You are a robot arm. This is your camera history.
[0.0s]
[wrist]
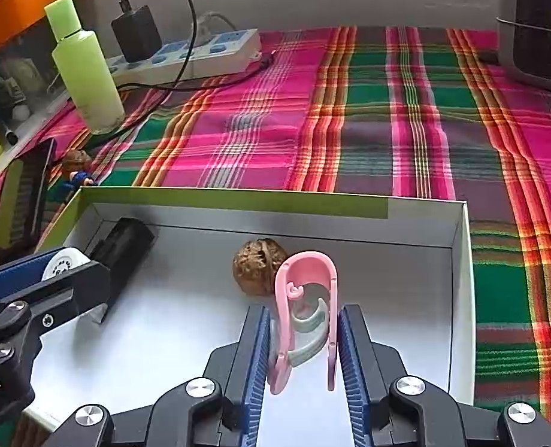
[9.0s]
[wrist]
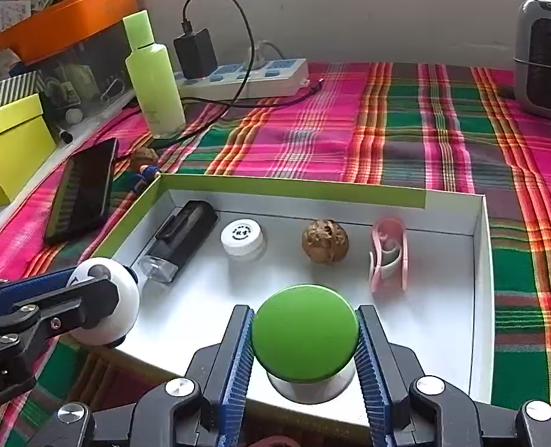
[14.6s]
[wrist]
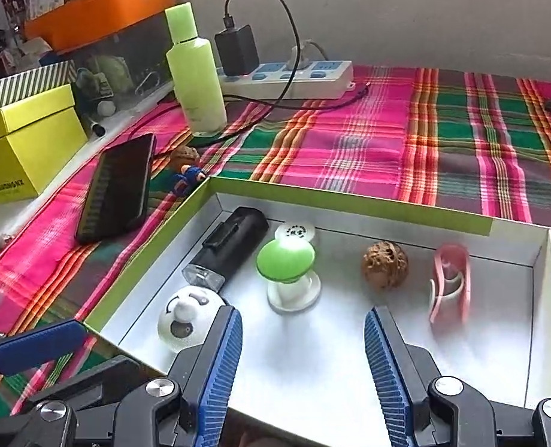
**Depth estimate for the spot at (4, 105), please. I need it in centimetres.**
That's 36.0 cm.

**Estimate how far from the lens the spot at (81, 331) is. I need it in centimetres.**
The depth is 16.9 cm.

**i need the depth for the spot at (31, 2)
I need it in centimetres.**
46.3 cm.

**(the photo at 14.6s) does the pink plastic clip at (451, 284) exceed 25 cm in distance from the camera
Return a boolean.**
False

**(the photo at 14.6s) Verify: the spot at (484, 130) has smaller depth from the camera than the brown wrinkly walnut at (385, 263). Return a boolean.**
False

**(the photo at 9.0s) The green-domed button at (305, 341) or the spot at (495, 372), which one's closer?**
That's the green-domed button at (305, 341).

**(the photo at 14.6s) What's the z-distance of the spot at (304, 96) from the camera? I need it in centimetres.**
It's 43.5 cm away.

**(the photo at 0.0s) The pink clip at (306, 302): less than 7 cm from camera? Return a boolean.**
False

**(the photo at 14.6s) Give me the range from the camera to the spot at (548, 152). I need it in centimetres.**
27.6 cm from the camera.

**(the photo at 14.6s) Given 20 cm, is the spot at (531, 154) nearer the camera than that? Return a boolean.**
False

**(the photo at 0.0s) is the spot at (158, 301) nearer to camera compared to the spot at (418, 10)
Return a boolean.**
True

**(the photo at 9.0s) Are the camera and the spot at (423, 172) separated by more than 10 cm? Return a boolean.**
True

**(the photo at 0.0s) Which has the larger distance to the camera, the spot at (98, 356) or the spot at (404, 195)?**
The spot at (404, 195).

